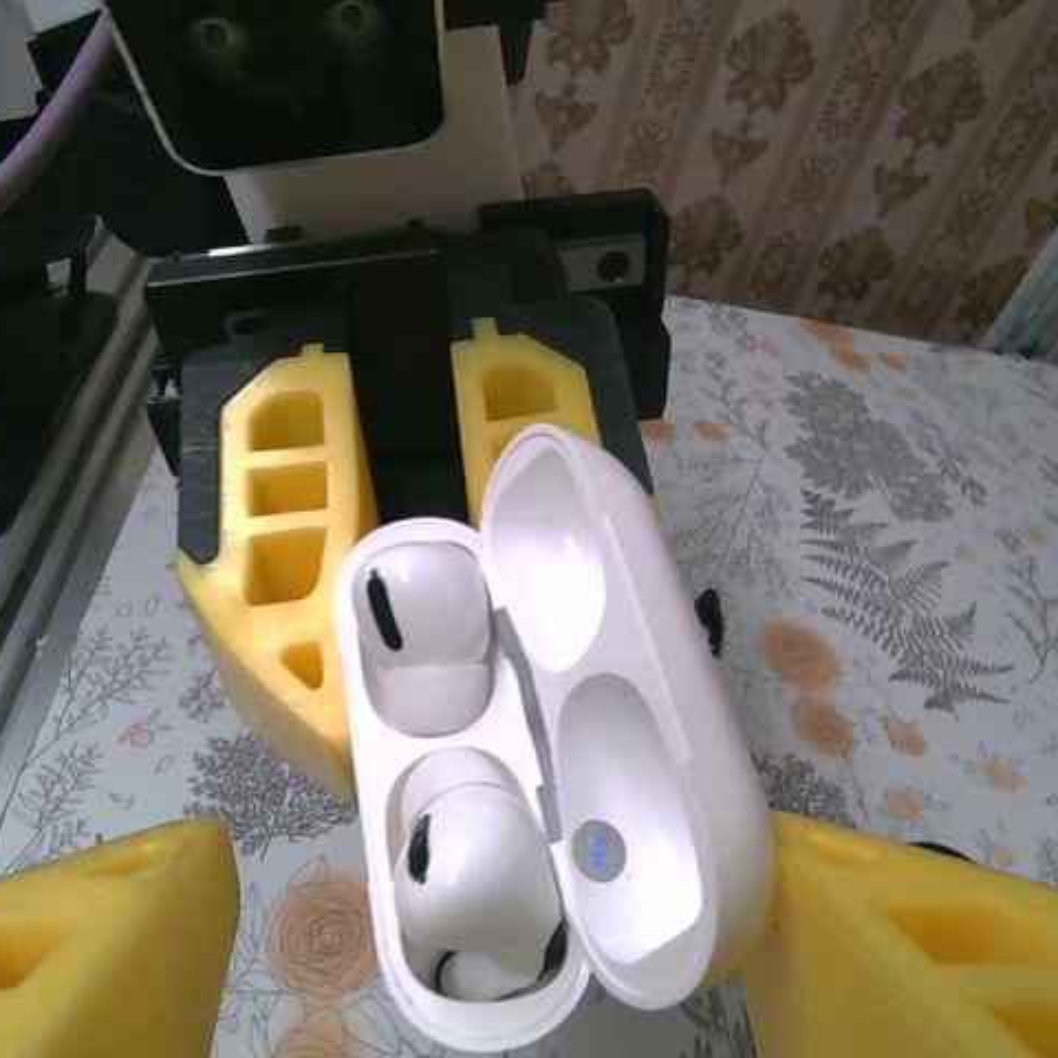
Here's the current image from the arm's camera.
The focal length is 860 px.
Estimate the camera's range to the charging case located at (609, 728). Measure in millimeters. 85 millimeters.
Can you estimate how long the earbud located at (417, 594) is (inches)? 0.8 inches.
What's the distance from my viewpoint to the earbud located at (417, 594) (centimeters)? 9.5 centimeters.
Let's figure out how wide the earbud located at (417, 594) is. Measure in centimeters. 1.5 centimeters.
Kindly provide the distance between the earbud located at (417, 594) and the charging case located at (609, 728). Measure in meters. 0.025 meters.
